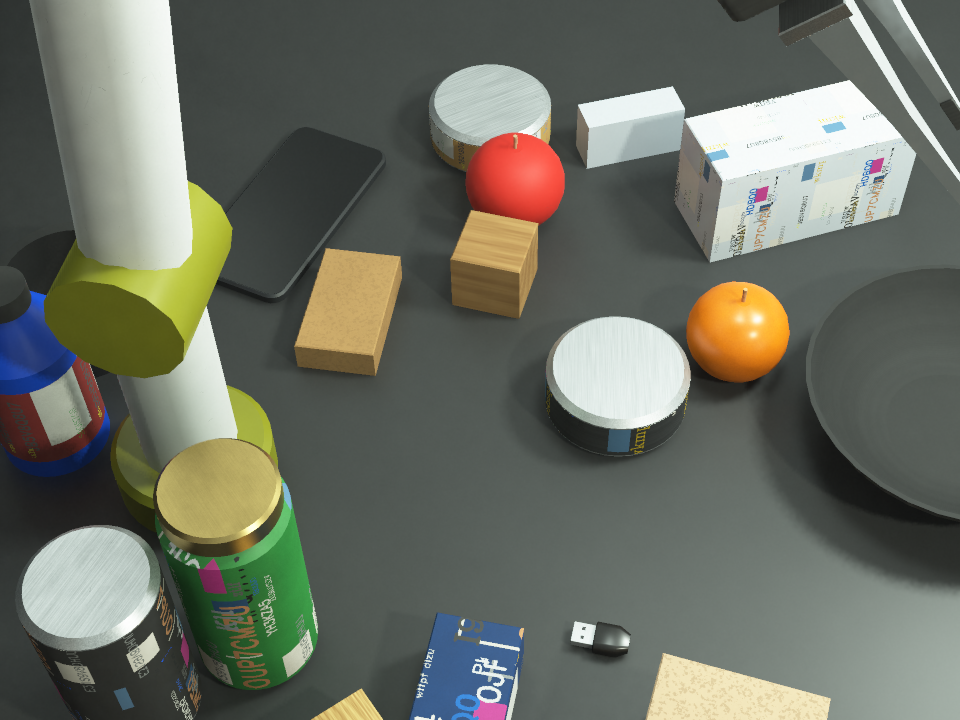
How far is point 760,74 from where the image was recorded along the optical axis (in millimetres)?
1058

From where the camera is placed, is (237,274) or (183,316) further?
(237,274)

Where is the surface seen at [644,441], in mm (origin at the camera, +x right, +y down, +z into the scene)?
(95, 47, 830)

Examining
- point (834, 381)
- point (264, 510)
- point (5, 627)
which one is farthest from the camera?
point (834, 381)

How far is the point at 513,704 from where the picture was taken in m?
0.74

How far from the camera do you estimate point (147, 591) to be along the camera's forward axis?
0.65m

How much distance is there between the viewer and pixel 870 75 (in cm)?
48.3

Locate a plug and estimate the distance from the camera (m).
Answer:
(601,638), 0.757 m

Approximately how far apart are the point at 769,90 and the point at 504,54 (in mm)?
198

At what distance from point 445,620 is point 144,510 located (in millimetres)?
185

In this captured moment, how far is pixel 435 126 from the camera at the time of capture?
3.228 feet

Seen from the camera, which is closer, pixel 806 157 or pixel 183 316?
pixel 183 316

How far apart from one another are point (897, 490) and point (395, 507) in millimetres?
283

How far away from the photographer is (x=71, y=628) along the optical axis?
639mm

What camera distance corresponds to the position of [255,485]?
65.7 cm

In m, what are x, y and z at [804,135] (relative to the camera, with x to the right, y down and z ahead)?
(0.205, -0.142, 0.905)

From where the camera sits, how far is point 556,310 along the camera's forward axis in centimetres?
91.5

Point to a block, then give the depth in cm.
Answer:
(629, 127), 97.8 cm

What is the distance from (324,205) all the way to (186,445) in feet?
0.83
